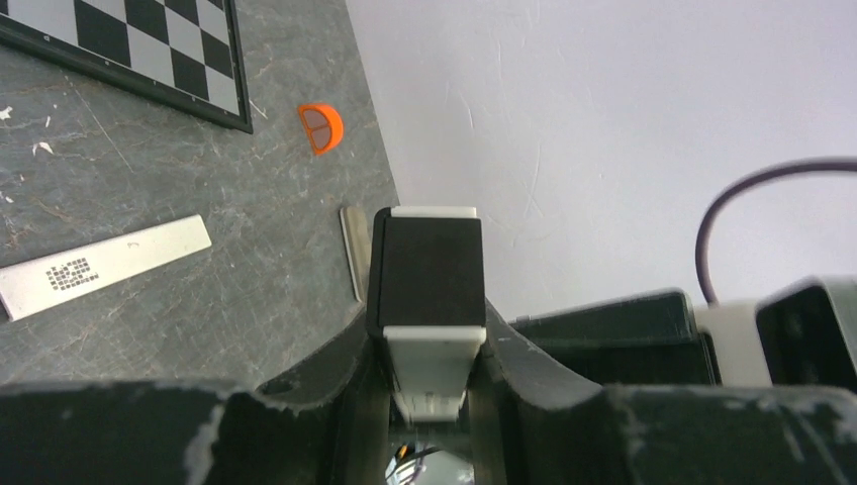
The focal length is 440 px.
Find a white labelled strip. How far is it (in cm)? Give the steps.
Position in the image: (81, 270)
Edges: (96, 242), (110, 284)
Size in pixels = sqrt((110 - 96)^2 + (284 - 242)^2) = 44 px
Real size ≈ 2.9 cm
Distance from the camera = focal length * real size / size in pixels = 440 * 2.9 / 44 = 29.0 cm
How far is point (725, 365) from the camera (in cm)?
17.6
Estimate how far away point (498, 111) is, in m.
0.80
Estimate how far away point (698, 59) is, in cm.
70.1
